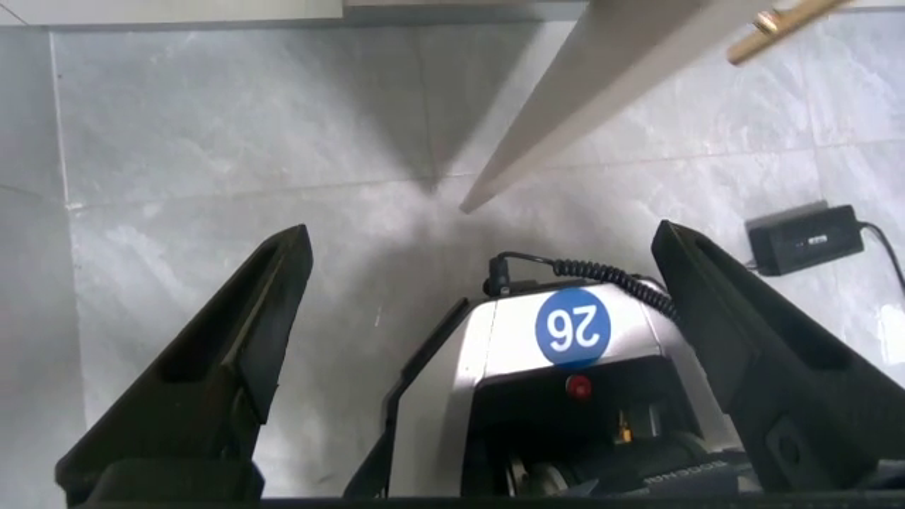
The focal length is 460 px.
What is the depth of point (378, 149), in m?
0.731
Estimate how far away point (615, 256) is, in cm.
82.8
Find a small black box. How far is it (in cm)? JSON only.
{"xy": [803, 236], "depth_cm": 84.6}
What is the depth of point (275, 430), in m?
0.719
